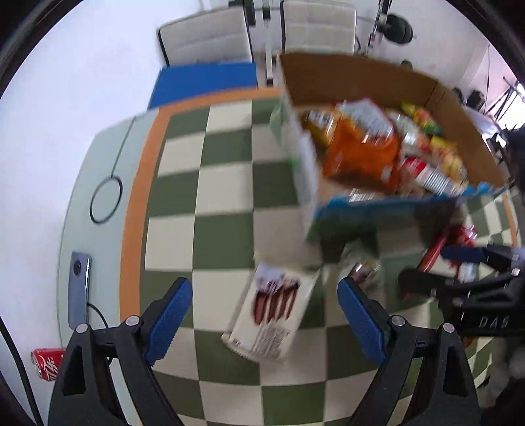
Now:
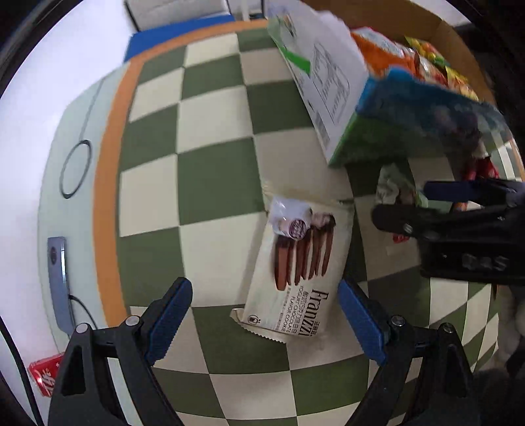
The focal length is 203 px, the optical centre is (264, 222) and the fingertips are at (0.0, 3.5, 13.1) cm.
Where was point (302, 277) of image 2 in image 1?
[273, 318]
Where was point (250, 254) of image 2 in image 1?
[240, 297]
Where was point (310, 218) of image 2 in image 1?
[282, 280]
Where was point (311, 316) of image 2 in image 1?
[276, 345]
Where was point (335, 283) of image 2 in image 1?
[295, 325]
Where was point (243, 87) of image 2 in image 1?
[250, 163]
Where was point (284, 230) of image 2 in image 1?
[262, 287]
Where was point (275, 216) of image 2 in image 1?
[258, 277]
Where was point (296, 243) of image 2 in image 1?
[271, 295]
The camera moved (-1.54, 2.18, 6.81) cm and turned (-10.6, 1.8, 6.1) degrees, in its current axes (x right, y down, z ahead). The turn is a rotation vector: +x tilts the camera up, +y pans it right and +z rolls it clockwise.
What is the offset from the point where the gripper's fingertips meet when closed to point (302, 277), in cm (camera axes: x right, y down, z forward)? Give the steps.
Same point in image 1: (273, 318)
Lens distortion: small
Without the rotation = (273, 318) rotated by (10.6, -1.8, -6.1) degrees = (274, 274)
Shift in x = 274 - 302 = -28 px
Pixels from centre = 274 - 264 = 10 px
Depth = (focal length × move right - pixels from centre × move ahead) / shift = (203 × (-1.54) - 10 × 6.81) / (-28) = (-312.62 - 68.1) / (-28) = -380.72 / (-28) = 13.6 cm
Right of the camera ≈ 2.7 cm
Down from the camera ≈ 3.8 cm
From the fingertips = (right, down, depth) - fingertips = (2.7, 3.8, 13.6) - (0.0, 3.5, 13.1) = (2.7, 0.3, 0.5) cm
Between the fingers? maybe
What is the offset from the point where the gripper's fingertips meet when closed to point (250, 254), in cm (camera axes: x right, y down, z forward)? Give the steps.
Same point in image 1: (240, 297)
Lens distortion: small
Without the rotation = (240, 297) rotated by (10.6, -1.8, -6.1) degrees = (241, 259)
Shift in x = 241 - 250 = -9 px, too small to triangulate
Depth by eye ≈ 16.5 cm
Right of the camera = (x - centre x) × depth / focal length = (250 - 264) × 16.5 / 203 = -1.1 cm
Down from the camera = (y - centre y) × depth / focal length = (254 - 222) × 16.5 / 203 = 2.6 cm
From the fingertips = (right, down, depth) - fingertips = (-1.1, 2.6, 16.5) - (0.0, 3.5, 13.1) = (-1.1, -0.9, 3.4) cm
Between the fingers? no
